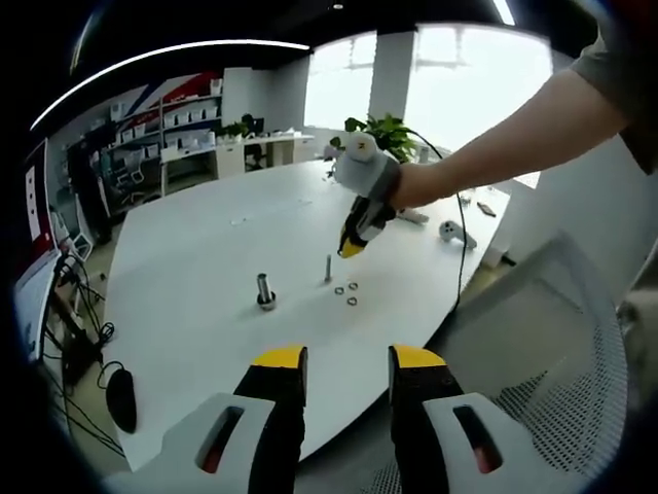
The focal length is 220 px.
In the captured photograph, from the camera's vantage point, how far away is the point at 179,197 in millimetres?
786

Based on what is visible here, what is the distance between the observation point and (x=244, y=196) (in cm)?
79.2

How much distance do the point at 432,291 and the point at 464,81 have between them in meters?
2.83

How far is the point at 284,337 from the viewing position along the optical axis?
0.32 m

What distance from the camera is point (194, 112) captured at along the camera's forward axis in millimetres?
3479

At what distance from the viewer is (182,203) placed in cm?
72.5

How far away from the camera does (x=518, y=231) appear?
191.3 cm

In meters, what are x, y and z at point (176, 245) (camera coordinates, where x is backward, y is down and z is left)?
(-0.483, -0.016, 0.471)

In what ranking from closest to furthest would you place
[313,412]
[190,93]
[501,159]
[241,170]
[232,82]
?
[501,159]
[313,412]
[241,170]
[190,93]
[232,82]

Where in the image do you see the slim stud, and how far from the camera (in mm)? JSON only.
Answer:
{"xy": [328, 270], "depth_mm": 428}

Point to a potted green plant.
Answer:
[386, 131]

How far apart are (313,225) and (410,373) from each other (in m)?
0.57

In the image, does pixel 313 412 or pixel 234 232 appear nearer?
pixel 313 412

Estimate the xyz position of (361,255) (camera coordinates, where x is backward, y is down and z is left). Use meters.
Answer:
(-0.515, 0.011, -0.042)

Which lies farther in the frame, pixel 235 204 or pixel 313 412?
pixel 235 204

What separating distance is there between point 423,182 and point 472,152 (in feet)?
0.26

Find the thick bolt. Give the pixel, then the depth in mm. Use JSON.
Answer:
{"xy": [265, 290], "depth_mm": 342}

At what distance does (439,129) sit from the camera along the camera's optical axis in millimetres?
2289

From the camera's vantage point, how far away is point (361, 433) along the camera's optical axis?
0.20 meters

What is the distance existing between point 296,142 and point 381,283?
3.10 meters
